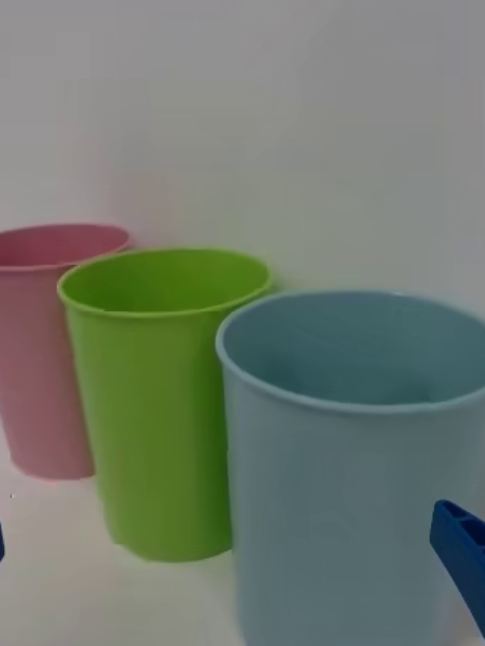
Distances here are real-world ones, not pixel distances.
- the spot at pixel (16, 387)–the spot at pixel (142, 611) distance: 0.24 m
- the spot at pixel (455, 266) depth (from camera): 0.40 m
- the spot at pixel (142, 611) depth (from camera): 0.41 m
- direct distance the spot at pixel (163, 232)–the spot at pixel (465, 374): 0.33 m
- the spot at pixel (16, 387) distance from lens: 0.53 m
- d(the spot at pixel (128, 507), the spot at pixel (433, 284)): 0.29 m
